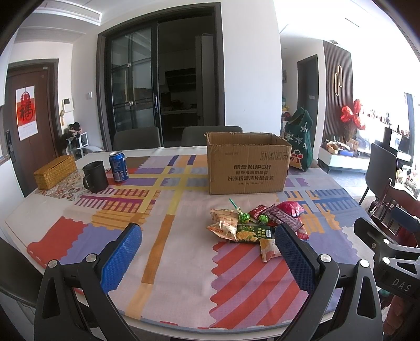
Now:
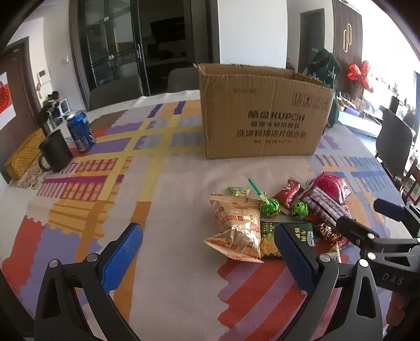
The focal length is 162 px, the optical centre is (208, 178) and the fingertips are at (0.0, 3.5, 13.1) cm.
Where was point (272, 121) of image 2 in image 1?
[248, 170]
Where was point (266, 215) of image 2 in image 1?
[242, 222]
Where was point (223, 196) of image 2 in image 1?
[217, 211]
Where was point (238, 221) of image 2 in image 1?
[223, 219]
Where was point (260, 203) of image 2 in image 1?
[238, 215]
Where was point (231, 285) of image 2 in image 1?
[219, 254]
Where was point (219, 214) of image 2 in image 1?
[214, 216]
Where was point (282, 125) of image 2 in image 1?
[256, 173]
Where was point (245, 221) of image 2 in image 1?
[227, 219]
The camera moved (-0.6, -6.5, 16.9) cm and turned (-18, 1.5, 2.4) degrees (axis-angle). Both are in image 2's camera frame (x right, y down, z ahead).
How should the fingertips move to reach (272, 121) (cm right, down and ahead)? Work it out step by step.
Same point in image 1: (248, 170)
Lens distortion: too large to triangulate
Depth by eye ≈ 23.2 cm
Right of the camera ≈ 10.2 cm
Down from the camera ≈ -9.2 cm
From the fingertips = (right, down, depth) - fingertips = (10.2, -9.2, 23.2) - (0.0, 3.5, 13.1) = (10.2, -12.7, 10.1) cm
Between the fingers? no
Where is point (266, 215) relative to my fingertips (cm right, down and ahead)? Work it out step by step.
Same point in image 1: (242, 222)
Lens distortion: small
With the camera's turn undone = (242, 222) rotated by (18, -1.5, -2.4) degrees = (237, 169)
Shift in y = 169 - 215 = -46 px
Pixels from centre = 169 - 178 = -9 px
Depth = (focal length × move down - pixels from centre × move ahead) / shift = (162 × (-6.5) - (-9) × 16.9) / (-46) = (-1053 - (-152.1)) / (-46) = -900.9 / (-46) = 19.6 cm
Right of the camera ≈ 7.6 cm
Down from the camera ≈ 4.8 cm
From the fingertips = (right, down, depth) - fingertips = (7.6, 4.8, 19.6) - (0.0, 3.5, 13.1) = (7.6, 1.3, 6.5) cm
Between the fingers? no
